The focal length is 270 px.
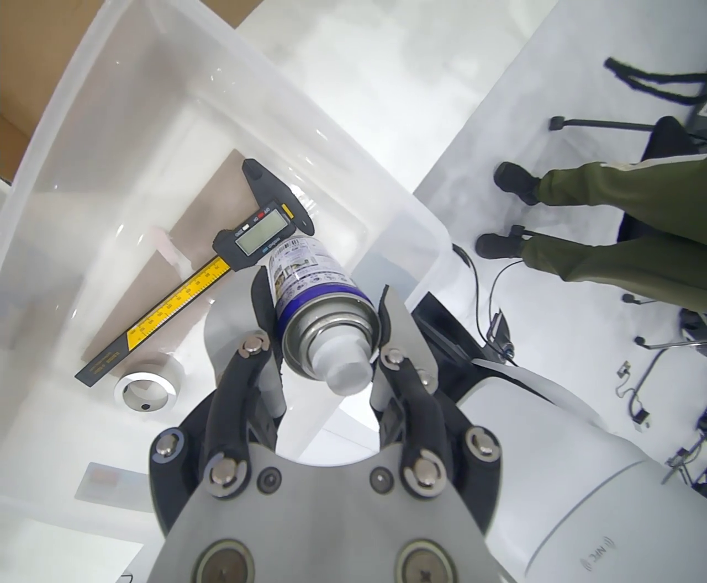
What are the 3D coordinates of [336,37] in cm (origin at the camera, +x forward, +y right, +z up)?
(18.7, 0.1, 19.2)

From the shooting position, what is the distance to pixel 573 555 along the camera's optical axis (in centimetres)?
23.2

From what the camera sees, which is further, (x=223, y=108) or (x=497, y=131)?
(x=497, y=131)

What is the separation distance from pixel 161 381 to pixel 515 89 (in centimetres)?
144.6

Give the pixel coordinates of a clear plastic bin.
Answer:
(139, 83)

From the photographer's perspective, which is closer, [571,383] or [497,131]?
[497,131]

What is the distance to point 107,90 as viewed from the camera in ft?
0.326

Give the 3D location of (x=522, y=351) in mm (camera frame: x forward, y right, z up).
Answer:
(1411, 1026, -314)

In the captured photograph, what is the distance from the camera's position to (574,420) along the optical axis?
310 millimetres

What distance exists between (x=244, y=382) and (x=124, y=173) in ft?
0.630

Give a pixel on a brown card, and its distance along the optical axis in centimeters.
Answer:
[166,276], 20.9 centimeters

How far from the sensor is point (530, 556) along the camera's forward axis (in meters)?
0.266

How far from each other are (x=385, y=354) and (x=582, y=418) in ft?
1.311

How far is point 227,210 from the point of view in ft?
0.674

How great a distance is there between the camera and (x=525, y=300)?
1.308 m

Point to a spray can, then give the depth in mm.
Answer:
(300, 271), 128 mm

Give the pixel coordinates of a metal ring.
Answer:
(148, 387)

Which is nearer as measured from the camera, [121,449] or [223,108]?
[223,108]

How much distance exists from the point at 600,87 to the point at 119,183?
6.038 feet

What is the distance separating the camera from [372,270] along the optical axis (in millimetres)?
232

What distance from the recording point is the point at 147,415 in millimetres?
243
